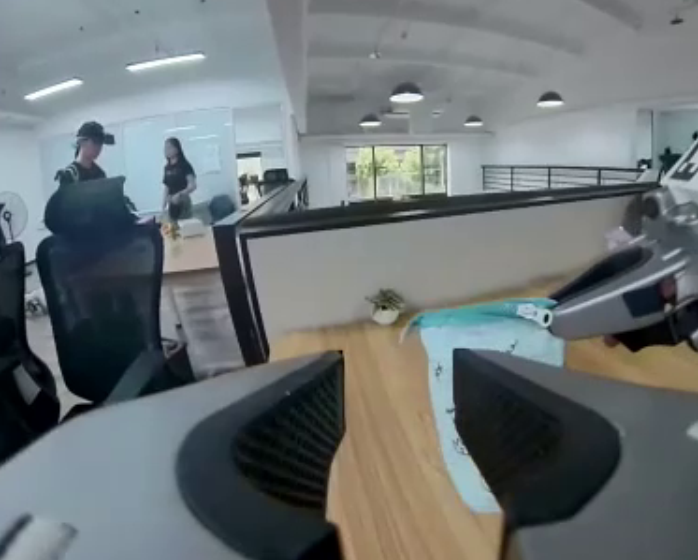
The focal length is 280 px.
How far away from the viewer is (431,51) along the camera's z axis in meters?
4.324

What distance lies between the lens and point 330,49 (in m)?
4.245

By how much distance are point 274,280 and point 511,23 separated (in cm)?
592.3

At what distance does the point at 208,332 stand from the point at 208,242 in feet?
3.476

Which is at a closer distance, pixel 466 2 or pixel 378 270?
pixel 378 270

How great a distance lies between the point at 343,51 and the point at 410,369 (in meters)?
5.855

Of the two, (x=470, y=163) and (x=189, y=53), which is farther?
(x=470, y=163)

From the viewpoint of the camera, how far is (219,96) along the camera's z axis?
169.53 inches

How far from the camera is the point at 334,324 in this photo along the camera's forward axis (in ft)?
2.319

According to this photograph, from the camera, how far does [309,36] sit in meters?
3.820

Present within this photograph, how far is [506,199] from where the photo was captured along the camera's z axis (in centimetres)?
69.4

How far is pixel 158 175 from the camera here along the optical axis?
4512 millimetres

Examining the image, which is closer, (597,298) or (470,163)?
(597,298)

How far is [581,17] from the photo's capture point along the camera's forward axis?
2422 millimetres

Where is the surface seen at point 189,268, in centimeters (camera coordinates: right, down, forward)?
(-70.7, -2.8, 122.0)

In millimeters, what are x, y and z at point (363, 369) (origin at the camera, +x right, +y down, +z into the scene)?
(26, 172, 544)

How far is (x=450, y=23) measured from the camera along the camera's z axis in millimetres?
3192

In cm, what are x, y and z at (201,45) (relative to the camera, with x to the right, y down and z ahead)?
(-276.9, -379.4, 364.2)

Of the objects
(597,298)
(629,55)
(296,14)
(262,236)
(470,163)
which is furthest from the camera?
(470,163)

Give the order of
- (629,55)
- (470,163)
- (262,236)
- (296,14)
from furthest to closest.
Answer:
(470,163) > (629,55) > (296,14) > (262,236)

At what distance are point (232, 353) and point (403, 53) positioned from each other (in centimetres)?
580.2

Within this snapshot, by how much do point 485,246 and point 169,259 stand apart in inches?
56.64

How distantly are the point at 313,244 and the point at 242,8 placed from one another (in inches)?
186.44
